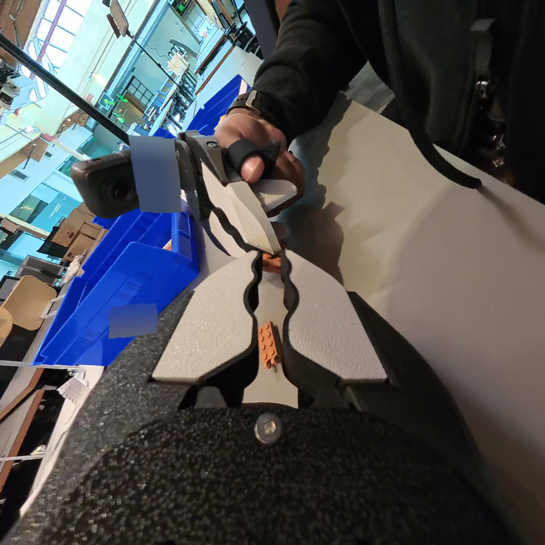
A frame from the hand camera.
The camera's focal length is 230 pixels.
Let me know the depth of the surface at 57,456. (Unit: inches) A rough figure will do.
about 15in
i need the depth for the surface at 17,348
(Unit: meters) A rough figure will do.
about 1.72m
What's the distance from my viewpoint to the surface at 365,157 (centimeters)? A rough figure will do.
about 23cm
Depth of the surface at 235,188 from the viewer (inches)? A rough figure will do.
about 6in
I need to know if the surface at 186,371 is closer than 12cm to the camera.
yep
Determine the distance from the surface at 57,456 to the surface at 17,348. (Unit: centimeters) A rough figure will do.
about 207cm
